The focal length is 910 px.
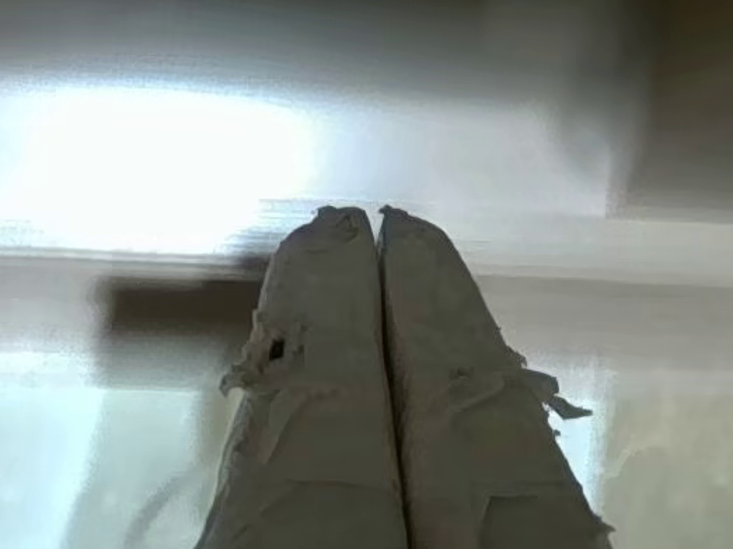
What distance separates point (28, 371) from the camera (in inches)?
13.34

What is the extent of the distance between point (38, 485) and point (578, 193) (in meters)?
0.240

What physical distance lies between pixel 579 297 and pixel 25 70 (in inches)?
9.04

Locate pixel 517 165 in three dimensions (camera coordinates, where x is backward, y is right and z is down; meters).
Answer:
(-0.355, 0.057, -0.042)

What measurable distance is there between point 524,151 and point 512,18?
5.0cm

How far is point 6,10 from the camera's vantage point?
0.322 metres

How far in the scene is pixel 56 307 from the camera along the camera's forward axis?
337 millimetres

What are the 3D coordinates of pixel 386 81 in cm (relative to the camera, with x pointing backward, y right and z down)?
(-34.2, 0.7, -7.2)

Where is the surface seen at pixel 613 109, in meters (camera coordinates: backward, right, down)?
(-0.361, 0.095, -0.064)

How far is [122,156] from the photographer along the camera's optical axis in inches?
13.11

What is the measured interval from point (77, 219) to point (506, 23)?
0.177m

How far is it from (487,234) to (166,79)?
5.36 inches

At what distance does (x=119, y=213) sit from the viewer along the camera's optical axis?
13.22 inches

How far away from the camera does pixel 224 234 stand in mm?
344

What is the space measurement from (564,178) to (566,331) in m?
0.061

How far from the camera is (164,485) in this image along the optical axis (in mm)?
353

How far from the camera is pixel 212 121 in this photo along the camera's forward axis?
1.100 ft

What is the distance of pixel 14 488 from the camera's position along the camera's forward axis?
1.131 feet
